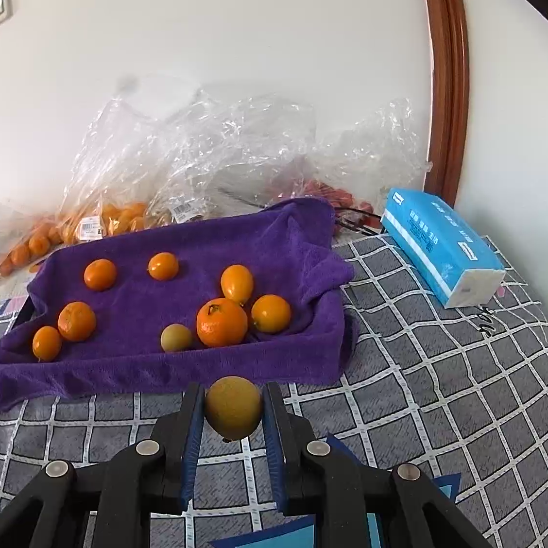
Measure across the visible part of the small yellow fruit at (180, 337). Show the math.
Actual size ~ 2.7 cm
Endpoints: (160, 337), (192, 337)
Size in the image = 192 - 160 = 32 px
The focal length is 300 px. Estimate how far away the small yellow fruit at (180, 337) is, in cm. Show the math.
Depth = focal length * actual size / size in the image = 300 * 2.7 / 32 = 25.3 cm
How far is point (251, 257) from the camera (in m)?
0.34
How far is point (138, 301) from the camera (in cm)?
31.6
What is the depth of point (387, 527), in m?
0.05
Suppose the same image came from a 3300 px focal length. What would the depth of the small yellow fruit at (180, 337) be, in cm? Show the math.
Depth = focal length * actual size / size in the image = 3300 * 2.7 / 32 = 278.4 cm
